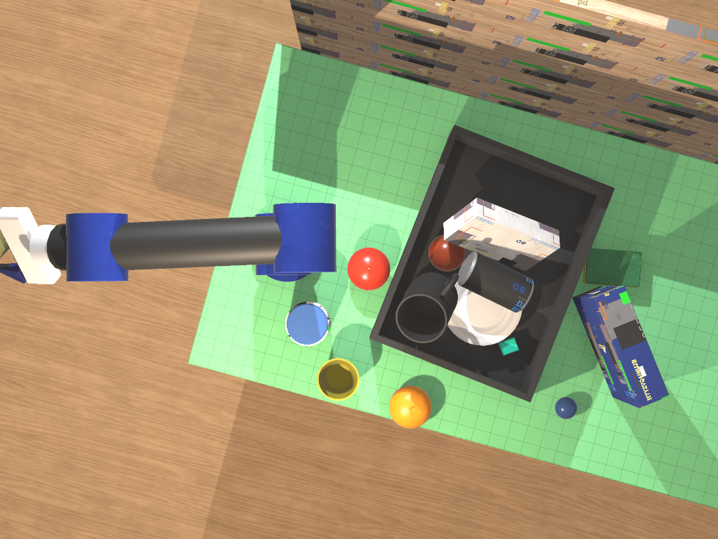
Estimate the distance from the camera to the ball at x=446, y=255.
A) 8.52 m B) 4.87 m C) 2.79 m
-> C) 2.79 m
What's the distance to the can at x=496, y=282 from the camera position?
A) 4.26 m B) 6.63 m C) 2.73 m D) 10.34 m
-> C) 2.73 m
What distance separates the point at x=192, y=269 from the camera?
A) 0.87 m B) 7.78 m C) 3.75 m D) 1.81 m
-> C) 3.75 m
